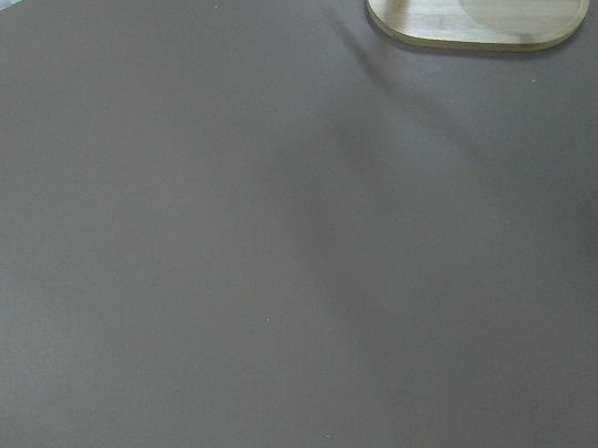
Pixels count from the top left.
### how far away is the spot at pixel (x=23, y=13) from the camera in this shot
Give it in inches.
That's 21.8 in.

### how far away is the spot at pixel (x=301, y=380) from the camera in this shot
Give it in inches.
That's 15.4 in.

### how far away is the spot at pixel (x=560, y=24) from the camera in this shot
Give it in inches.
That's 19.4 in.

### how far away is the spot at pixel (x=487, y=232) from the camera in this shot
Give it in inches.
That's 16.8 in.

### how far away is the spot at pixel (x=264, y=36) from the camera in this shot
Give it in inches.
That's 20.5 in.

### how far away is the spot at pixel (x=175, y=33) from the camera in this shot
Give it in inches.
That's 20.8 in.

